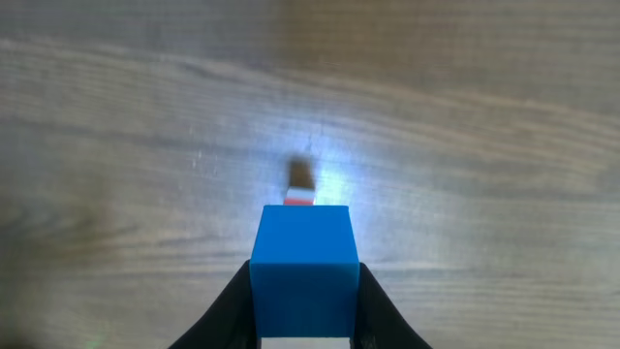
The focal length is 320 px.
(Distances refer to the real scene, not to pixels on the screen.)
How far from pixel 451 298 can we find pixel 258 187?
0.747 feet

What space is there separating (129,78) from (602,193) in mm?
447

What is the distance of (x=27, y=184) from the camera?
0.305 meters

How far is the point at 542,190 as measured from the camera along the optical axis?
297 millimetres

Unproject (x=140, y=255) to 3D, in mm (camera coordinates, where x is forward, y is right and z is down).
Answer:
(322, -171, 79)

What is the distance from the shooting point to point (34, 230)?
0.318 m

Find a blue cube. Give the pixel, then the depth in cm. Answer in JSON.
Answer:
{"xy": [302, 261], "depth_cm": 7.4}

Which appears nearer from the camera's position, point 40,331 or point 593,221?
point 593,221

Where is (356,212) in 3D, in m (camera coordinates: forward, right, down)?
(0.303, 0.045, 0.033)

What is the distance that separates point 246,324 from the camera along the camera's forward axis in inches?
2.65

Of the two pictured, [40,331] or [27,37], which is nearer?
[27,37]

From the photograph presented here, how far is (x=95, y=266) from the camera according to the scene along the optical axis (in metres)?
0.327

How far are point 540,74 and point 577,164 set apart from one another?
0.093 meters

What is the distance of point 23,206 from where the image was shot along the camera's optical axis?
31.2 centimetres

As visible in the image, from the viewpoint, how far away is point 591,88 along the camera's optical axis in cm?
27.3

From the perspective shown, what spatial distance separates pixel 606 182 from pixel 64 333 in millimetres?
579

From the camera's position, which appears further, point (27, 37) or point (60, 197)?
point (60, 197)

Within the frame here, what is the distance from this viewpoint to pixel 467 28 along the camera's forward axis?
26.3cm
